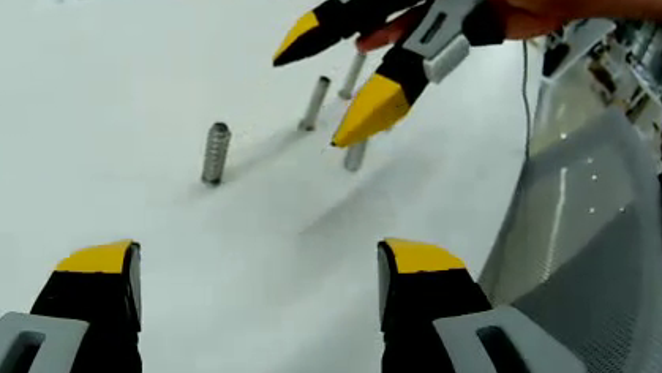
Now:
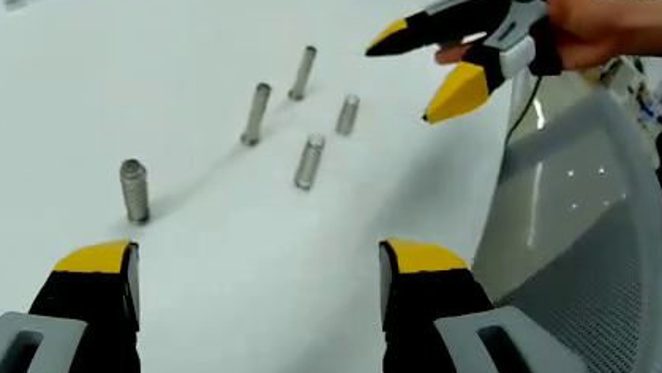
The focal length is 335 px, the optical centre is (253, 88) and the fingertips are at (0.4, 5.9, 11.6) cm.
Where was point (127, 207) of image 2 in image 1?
[204, 166]
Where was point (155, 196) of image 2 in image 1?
[228, 163]
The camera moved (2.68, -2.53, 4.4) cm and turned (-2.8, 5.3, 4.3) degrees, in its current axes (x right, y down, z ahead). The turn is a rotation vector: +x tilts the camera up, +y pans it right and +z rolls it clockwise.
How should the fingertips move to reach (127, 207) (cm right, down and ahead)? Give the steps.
In image 1: (204, 166)
Lens distortion: too large to triangulate
Depth: about 19.4 cm
Right of the camera: about -8.1 cm
Down from the camera: about 7.6 cm
From the fingertips = (right, down, depth) - fingertips = (-8.1, 7.6, 19.4) - (0.4, 5.9, 11.6) = (-8.5, 1.7, 7.8) cm
Between the fingers? no
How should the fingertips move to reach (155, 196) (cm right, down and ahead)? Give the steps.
In image 1: (228, 163)
Lens distortion: too large to triangulate
Depth: about 22.3 cm
Right of the camera: about -6.9 cm
Down from the camera: about 7.7 cm
From the fingertips = (right, down, depth) - fingertips = (-6.9, 7.7, 22.3) - (0.4, 5.9, 11.6) = (-7.3, 1.8, 10.7) cm
Between the fingers? no
